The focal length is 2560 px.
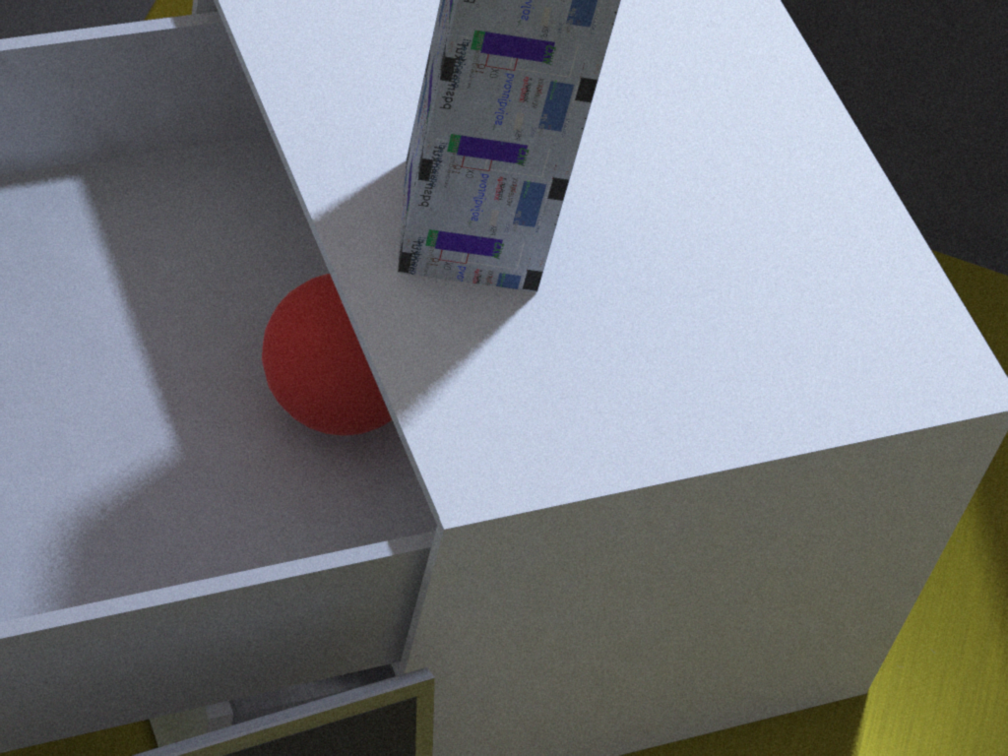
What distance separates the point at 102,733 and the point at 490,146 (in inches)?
15.56

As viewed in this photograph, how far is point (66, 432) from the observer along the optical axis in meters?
1.272

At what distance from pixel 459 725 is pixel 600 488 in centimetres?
18.7

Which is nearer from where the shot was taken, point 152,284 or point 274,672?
point 274,672

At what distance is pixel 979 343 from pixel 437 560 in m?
0.301

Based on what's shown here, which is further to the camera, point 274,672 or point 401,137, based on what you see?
point 401,137

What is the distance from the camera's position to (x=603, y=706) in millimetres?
1317

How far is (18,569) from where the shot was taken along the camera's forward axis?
1.217 meters

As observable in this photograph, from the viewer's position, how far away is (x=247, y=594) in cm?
112.7

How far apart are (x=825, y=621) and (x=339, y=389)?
0.289 metres

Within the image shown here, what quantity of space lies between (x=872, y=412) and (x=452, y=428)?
204mm

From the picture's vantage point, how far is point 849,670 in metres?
1.393

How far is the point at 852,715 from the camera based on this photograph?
1414mm

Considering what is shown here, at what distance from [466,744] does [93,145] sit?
381 mm

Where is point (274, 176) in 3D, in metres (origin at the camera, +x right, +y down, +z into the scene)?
(-0.126, -0.111, 1.405)

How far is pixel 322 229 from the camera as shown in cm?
122.1

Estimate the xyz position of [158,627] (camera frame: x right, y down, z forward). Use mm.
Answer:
(-151, 110, 1122)

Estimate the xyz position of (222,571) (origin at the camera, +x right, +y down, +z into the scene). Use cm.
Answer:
(-13.6, 9.4, 123.7)

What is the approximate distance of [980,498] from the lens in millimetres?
1529

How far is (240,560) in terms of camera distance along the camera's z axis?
1242 millimetres
